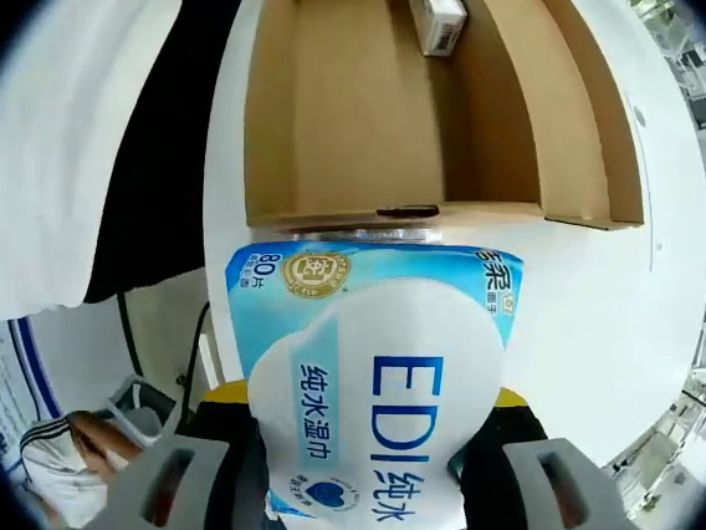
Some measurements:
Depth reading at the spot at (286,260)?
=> The estimated depth of the spot at (286,260) from the camera is 7.7 cm.
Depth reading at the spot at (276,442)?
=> The estimated depth of the spot at (276,442) from the camera is 6.7 cm.
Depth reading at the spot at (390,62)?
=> The estimated depth of the spot at (390,62) from the camera is 22.1 cm.
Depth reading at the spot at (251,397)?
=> The estimated depth of the spot at (251,397) from the camera is 6.7 cm.
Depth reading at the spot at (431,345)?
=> The estimated depth of the spot at (431,345) from the camera is 6.1 cm.
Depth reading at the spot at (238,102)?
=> The estimated depth of the spot at (238,102) from the camera is 22.1 cm.
